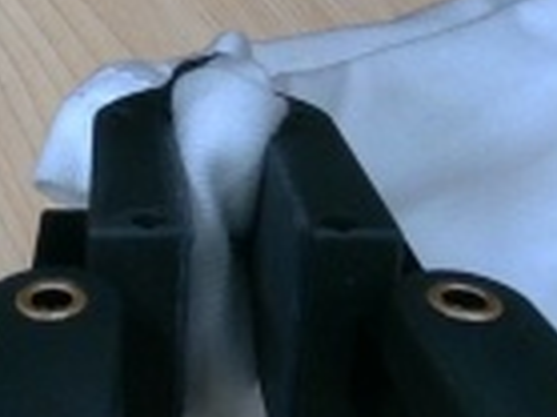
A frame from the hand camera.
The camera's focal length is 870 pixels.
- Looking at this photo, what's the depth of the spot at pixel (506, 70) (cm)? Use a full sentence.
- The spot at pixel (506, 70) is at a depth of 13.3 centimetres.
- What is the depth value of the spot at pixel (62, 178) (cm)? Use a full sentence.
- The distance from the camera to the spot at pixel (62, 178) is 11.6 centimetres.
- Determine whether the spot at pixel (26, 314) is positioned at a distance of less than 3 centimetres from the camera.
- no
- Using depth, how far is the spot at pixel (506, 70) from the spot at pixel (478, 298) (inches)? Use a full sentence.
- The 3D distance between the spot at pixel (506, 70) and the spot at pixel (478, 298) comes to 2.5 inches.
